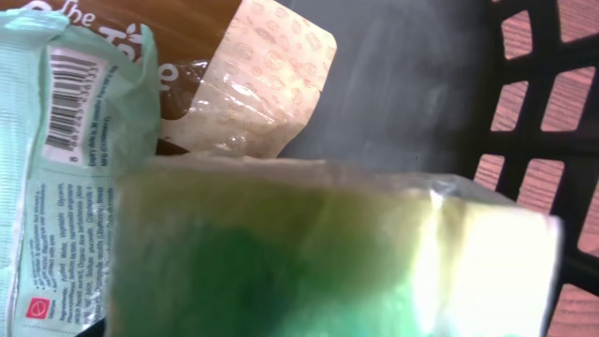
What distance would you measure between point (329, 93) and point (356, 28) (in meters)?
0.033

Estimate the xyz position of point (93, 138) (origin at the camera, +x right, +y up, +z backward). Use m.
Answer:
(-0.055, 0.008, -0.080)

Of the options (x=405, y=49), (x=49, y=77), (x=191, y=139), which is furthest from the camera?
(x=405, y=49)

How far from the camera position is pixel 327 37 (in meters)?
0.138

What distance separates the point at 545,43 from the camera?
11.4 cm

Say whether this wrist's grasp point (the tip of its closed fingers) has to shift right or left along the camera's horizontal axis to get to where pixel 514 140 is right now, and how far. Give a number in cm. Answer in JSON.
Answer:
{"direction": "right", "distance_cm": 8.8}

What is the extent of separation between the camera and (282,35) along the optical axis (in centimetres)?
12.7

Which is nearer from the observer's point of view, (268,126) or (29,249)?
(29,249)

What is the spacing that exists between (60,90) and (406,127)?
13.3 centimetres

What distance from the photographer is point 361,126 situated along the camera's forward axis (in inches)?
5.72

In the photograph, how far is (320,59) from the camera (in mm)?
135

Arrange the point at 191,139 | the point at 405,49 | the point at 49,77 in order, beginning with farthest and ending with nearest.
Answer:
the point at 405,49, the point at 191,139, the point at 49,77

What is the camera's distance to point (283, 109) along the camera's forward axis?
122 mm

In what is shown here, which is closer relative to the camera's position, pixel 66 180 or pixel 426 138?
pixel 66 180

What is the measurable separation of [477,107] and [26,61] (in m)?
0.168

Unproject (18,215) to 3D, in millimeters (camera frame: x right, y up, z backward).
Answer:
(-75, -12, -80)

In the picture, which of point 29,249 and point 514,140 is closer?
point 29,249

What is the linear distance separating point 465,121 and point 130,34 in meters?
0.145

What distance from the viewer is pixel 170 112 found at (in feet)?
0.350

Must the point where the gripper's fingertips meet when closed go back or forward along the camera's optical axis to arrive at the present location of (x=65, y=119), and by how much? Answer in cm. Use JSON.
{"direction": "back", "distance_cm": 1.7}

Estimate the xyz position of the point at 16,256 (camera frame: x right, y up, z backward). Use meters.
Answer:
(-0.077, -0.024, -0.081)

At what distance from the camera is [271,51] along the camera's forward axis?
0.406ft

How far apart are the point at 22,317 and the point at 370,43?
6.31 inches

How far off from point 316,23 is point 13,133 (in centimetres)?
11.8

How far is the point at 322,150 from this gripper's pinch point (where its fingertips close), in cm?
6.5

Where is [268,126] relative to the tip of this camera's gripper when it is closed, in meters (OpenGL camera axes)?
(-0.012, 0.050, -0.025)

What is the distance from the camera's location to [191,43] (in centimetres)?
11.1
